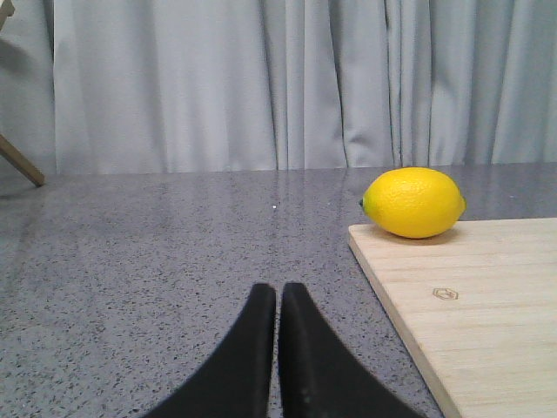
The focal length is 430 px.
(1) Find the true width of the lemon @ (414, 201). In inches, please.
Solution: 3.0 inches
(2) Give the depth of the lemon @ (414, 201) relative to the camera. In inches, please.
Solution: 14.4 inches
